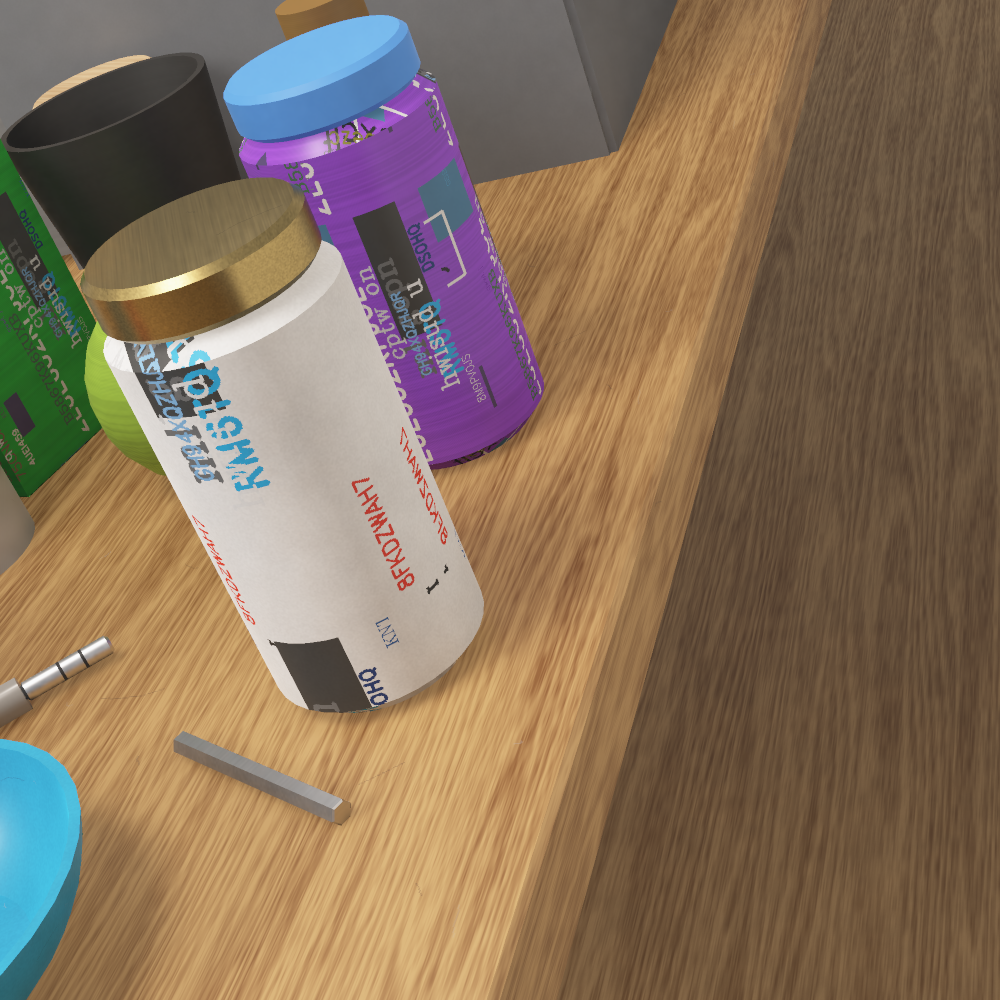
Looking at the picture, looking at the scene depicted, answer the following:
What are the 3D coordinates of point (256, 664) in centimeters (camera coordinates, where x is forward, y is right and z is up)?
(46.3, -7.2, -4.9)

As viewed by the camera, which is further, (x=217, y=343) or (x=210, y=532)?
(x=210, y=532)

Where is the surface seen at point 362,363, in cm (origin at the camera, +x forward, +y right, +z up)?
(38.5, -3.4, 3.4)

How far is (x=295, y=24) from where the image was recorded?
0.528 m

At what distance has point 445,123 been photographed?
47.7cm

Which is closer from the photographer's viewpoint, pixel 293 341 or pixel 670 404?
pixel 293 341

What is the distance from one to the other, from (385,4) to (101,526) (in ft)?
0.887

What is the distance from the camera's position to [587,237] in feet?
2.088

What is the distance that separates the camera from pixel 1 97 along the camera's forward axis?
0.755 meters

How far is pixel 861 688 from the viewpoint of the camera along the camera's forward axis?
1.461m

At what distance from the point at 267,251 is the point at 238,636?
0.515 ft

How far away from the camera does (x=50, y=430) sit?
0.613 metres

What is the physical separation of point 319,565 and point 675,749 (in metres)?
1.123

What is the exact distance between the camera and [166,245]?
374 millimetres

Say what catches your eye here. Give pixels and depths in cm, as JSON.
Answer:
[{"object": "jar", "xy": [396, 223], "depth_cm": 46.9}]

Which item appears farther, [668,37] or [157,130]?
[668,37]

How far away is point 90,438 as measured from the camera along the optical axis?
0.630 m

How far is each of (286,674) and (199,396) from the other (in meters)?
0.091
